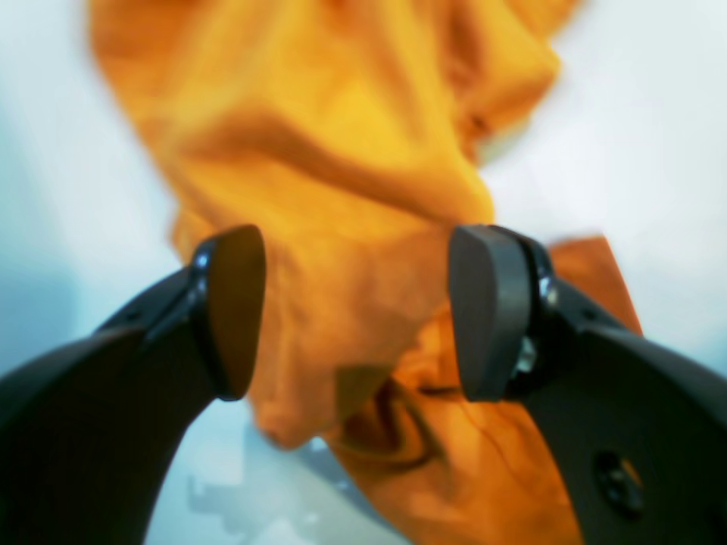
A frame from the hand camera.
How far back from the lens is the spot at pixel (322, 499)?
18.9 centimetres
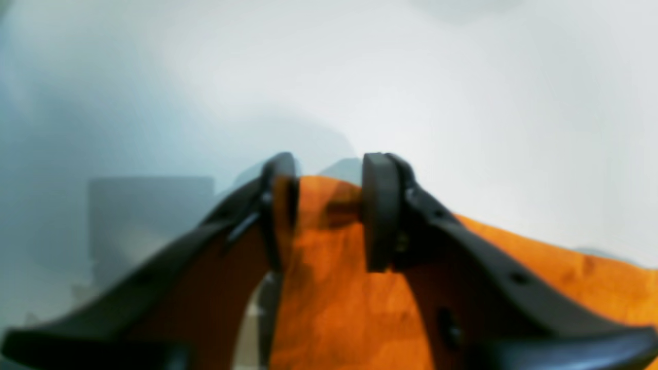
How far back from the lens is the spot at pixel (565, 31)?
12.2 centimetres
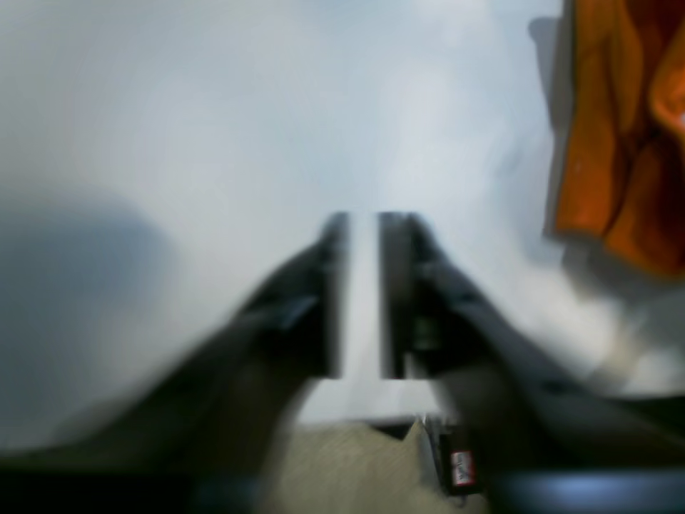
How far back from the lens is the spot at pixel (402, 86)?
20.5 centimetres
